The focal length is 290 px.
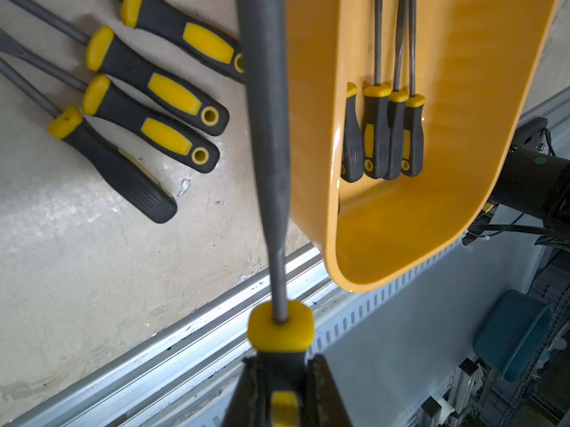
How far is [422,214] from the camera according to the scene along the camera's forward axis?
221 mm

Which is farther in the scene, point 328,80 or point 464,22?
point 464,22

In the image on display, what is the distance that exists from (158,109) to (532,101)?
0.41 metres

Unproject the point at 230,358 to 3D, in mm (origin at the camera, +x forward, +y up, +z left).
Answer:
(233, -105, 42)

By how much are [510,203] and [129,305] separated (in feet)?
1.24

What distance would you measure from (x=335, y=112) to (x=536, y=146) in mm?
394

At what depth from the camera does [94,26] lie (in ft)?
0.38

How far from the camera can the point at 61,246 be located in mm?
141

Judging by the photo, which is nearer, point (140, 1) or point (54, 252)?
point (140, 1)

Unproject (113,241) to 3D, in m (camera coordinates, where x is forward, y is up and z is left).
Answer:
(0.153, -0.013, 0.088)

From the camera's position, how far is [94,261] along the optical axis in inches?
5.98

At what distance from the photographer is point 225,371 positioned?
0.23 m

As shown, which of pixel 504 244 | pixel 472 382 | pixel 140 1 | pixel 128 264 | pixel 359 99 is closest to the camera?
pixel 140 1

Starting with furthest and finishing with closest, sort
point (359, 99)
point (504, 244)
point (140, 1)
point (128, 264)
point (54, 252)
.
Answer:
point (504, 244)
point (359, 99)
point (128, 264)
point (54, 252)
point (140, 1)

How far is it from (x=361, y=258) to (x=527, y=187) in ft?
0.77

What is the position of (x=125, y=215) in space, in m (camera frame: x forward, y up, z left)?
(0.150, -0.001, 0.080)

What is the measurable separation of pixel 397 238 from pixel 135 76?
0.587 ft

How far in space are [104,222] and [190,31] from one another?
9.3cm

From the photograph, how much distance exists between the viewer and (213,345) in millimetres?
217

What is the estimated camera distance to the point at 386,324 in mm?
346

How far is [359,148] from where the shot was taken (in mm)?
194

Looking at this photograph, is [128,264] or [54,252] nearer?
[54,252]

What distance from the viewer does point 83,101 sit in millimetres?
115
